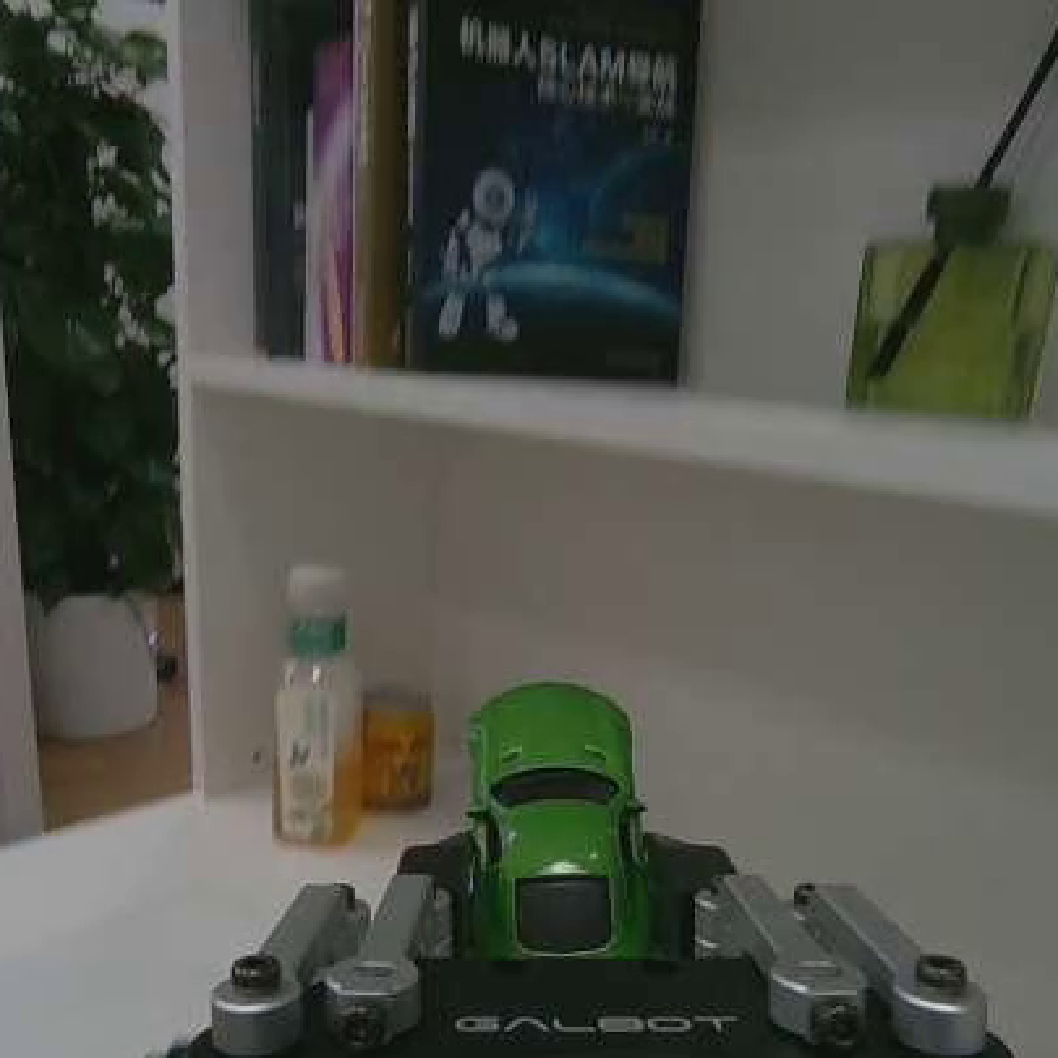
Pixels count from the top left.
Q1. What gripper opening do I need for the bottle? Answer in a sentence.
A1. The real-world width of the bottle is close to 2.3 in.

Q2. Okay, and how long is the bottle? Answer in a sentence.
A2. The longest visible dimension of the bottle is 8.1 in.

Q3. What's the range from the camera to the bottle? Answer in a sentence.
A3. In camera coordinates, the bottle has a depth of 28.6 in.

